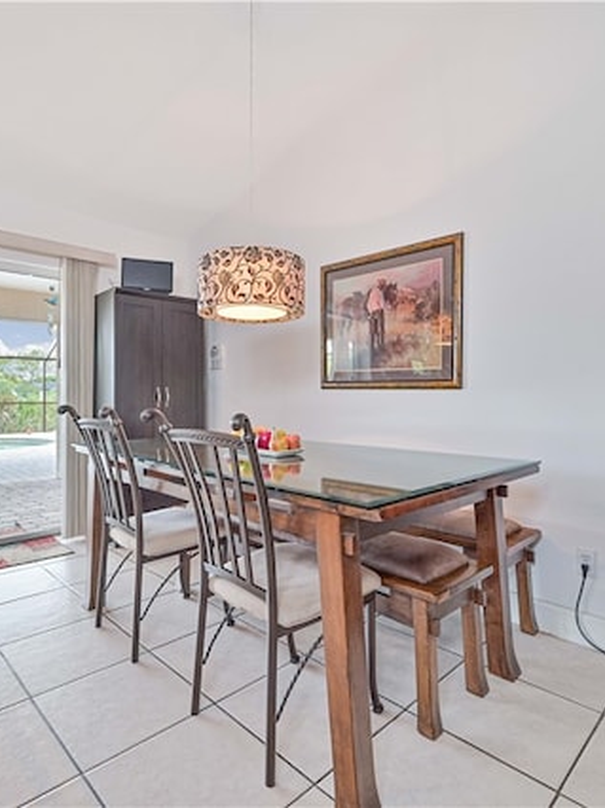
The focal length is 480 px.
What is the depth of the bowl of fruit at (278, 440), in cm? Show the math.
Edge pixels: (254, 440), (302, 446)
Physical size ~ 22.3 cm
Size in pixels = sqrt((302 - 254)**2 + (446 - 440)**2) = 48 px
Distance from the camera = focal length * physical size / size in pixels = 480 * 22.3 / 48 = 223.0 cm
